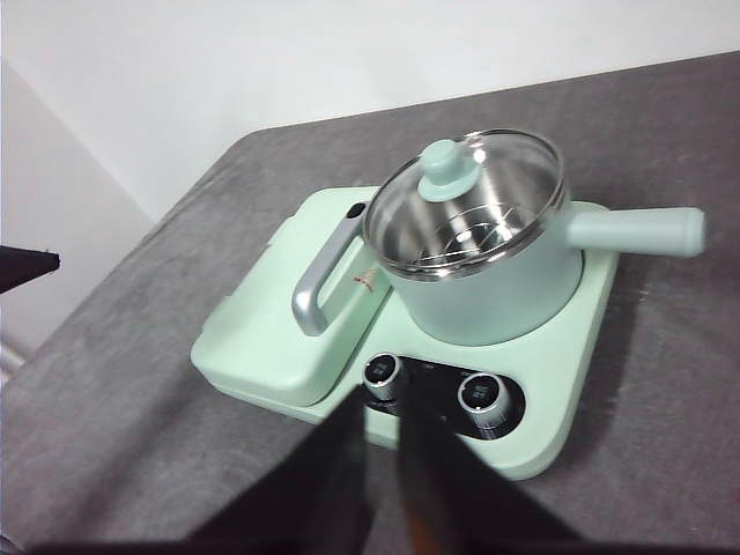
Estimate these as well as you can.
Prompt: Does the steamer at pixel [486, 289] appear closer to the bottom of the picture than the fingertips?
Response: No.

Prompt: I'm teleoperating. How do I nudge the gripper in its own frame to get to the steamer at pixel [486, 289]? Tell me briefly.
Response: You'd move 7.4 centimetres right, 6.9 centimetres down and 23.2 centimetres forward.

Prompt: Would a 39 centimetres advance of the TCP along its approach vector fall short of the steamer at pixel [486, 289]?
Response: No

